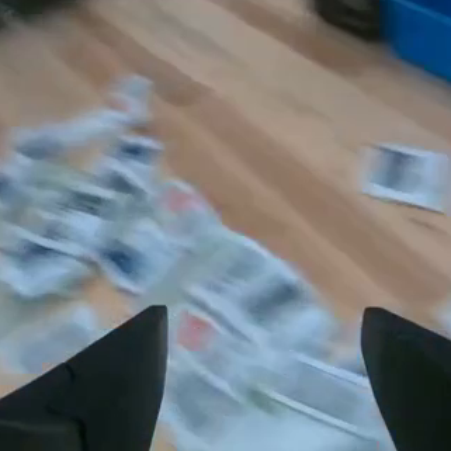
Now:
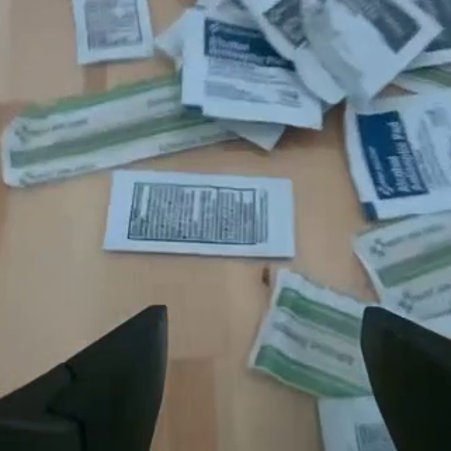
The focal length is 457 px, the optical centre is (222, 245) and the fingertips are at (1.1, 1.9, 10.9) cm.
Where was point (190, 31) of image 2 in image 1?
[4, 263]
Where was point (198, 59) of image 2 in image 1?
[16, 273]
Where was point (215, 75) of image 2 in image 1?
[28, 275]
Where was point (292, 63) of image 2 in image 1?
[60, 250]
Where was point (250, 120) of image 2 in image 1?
[54, 284]
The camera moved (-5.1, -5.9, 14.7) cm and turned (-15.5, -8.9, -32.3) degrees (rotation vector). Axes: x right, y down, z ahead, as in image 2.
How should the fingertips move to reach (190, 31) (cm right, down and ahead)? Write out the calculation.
In image 1: (4, 263)
Lens distortion: small
Corrected for the turn = (4, 263) rotated by (15.5, 8.9, 32.3) degrees = (131, 44)
Shift in x = 131 − 190 = -59 px
Pixels from centre = 131 − 222 = -91 px
Depth = (focal length × move right − pixels from centre × move ahead) ÷ shift = (457 × (-5.1) − (-91) × 14.7) ÷ (-59) = (-2330.7 − (-1337.7)) ÷ (-59) = -993 ÷ (-59) = 16.8 cm
Right of the camera = (x − centre x) × depth ÷ focal length = (190 − 222) × 16.8 ÷ 457 = -1.2 cm
Down from the camera = (y − centre y) × depth ÷ focal length = (31 − 245) × 16.8 ÷ 457 = -7.9 cm
Offset = (right, down, depth) − fingertips = (-1.2, -7.9, 16.8) − (1.1, 1.9, 10.9) = (-2.3, -9.8, 5.9) cm
Would the fingertips close on that exact spot? no
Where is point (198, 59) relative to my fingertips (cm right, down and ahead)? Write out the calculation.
In image 1: (16, 273)
Lens distortion: small
Corrected for the turn = (16, 273) rotated by (15.5, 8.9, 32.3) degrees = (136, 60)
Shift in x = 136 − 198 = -62 px
Pixels from centre = 136 − 222 = -86 px
Depth = (focal length × move right − pixels from centre × move ahead) ÷ shift = (457 × (-5.1) − (-86) × 14.7) ÷ (-62) = (-2330.7 − (-1264.2)) ÷ (-62) = -1066.5 ÷ (-62) = 17.2 cm
Right of the camera = (x − centre x) × depth ÷ focal length = (198 − 222) × 17.2 ÷ 457 = -0.9 cm
Down from the camera = (y − centre y) × depth ÷ focal length = (59 − 245) × 17.2 ÷ 457 = -7.0 cm
Offset = (right, down, depth) − fingertips = (-0.9, -7.0, 17.2) − (1.1, 1.9, 10.9) = (-2.0, -8.9, 6.3) cm
Would the fingertips close on that exact spot? no
